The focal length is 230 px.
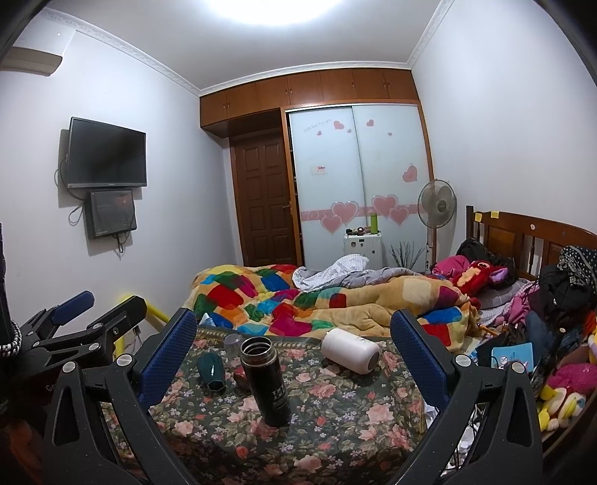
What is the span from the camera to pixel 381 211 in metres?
2.30

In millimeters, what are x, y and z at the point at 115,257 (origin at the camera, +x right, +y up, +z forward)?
(-1202, -76, 1240)

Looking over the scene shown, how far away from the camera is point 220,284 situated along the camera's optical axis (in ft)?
3.74

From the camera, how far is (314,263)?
100.33 inches

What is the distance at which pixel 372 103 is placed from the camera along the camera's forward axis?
2042mm

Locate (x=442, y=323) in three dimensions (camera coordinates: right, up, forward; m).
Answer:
(0.559, -0.284, 0.687)

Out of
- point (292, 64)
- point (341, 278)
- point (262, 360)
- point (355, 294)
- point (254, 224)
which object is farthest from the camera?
point (254, 224)

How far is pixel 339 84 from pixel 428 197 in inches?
61.28

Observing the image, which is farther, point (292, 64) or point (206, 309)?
point (292, 64)

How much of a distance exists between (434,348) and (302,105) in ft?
8.64

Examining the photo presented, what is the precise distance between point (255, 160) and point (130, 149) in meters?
1.96

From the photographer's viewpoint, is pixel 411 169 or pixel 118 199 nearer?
pixel 118 199

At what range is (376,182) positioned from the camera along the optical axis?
7.382 ft

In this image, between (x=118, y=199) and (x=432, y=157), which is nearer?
(x=118, y=199)

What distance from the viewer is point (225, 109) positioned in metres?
2.32

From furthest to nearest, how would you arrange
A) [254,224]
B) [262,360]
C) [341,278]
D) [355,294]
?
[254,224] → [341,278] → [355,294] → [262,360]

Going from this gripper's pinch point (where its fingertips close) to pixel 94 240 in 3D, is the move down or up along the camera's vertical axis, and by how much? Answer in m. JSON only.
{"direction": "up", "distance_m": 0.074}

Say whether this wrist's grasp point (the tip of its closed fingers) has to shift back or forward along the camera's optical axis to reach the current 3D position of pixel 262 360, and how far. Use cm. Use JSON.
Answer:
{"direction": "forward", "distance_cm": 20.0}

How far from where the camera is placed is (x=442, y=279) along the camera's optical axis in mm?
939

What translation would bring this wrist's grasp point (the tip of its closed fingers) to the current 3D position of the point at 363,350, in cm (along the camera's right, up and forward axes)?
(16.3, -19.9, 33.9)

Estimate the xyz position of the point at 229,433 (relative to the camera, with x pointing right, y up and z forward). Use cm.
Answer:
(-12.7, -38.6, 34.8)

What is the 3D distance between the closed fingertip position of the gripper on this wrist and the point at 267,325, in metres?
0.90

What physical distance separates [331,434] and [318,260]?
2223 mm

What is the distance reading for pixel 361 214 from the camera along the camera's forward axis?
2.35 meters

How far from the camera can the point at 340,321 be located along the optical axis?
903mm

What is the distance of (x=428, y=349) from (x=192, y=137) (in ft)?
9.18

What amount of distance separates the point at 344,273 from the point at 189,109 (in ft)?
8.03
